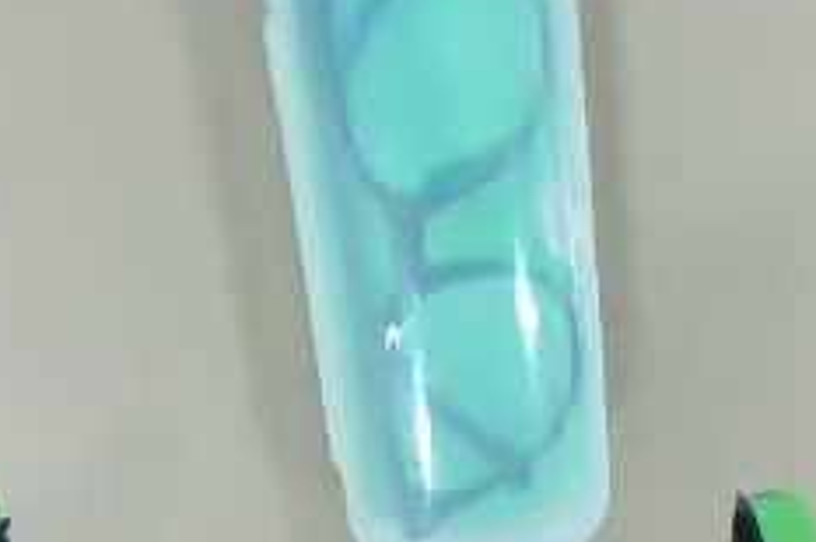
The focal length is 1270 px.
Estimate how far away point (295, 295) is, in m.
0.284
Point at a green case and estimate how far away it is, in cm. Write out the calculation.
Location: (432, 260)
Opposite edges: (295, 227), (589, 206)
Apparent size = sqrt((589 - 295)^2 + (227 - 206)^2) = 295 px
Real size: about 6.2 cm
Depth = focal length * real size / apparent size = 1270 * 6.2 / 295 = 26.7 cm
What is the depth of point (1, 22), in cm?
25.7
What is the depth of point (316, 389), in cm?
29.3
